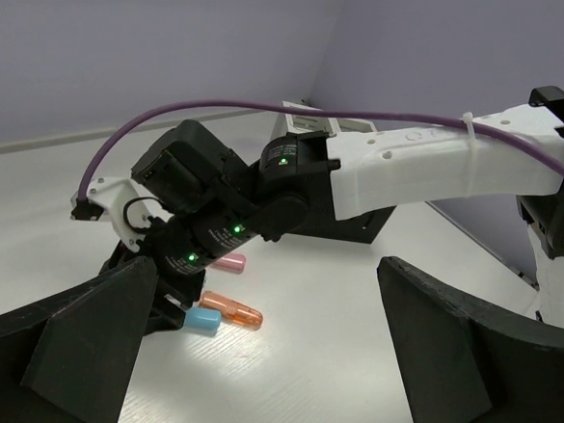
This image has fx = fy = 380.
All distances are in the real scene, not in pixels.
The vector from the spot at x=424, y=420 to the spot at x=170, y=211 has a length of 270 mm.
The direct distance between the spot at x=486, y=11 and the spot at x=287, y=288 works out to 641 mm.
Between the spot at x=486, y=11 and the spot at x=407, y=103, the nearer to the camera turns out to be the spot at x=486, y=11.
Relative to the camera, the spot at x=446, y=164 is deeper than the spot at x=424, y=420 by 191 mm.
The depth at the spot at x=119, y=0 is 594 mm.
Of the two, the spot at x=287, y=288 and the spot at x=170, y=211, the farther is the spot at x=287, y=288.
